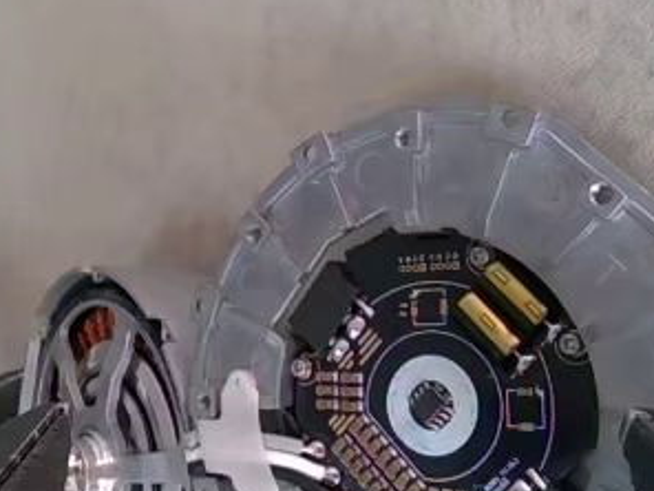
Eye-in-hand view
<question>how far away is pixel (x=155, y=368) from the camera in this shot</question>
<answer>approx. 17.2 cm</answer>
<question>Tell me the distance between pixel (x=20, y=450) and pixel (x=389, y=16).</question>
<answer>approx. 10.2 cm</answer>
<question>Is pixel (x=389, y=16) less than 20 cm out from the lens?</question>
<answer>yep</answer>
